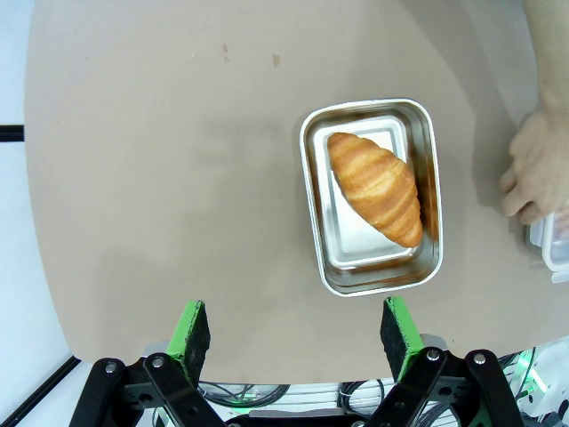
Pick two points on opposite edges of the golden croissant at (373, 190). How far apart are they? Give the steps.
Real span ≈ 6.9 cm
Edges: (356, 213), (399, 158)
Span in the image = √((399 - 356)² + (213 - 158)²) = 70 px
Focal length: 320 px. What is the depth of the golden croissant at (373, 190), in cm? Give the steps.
Distance = focal length × real span / span in the image = 320 × 6.9 / 70 = 31.5 cm
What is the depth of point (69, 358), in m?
1.153
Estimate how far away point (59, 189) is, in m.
0.364
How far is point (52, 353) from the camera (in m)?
1.022
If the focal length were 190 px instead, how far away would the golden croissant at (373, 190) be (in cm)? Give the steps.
Distance = focal length × real span / span in the image = 190 × 6.9 / 70 = 18.7 cm
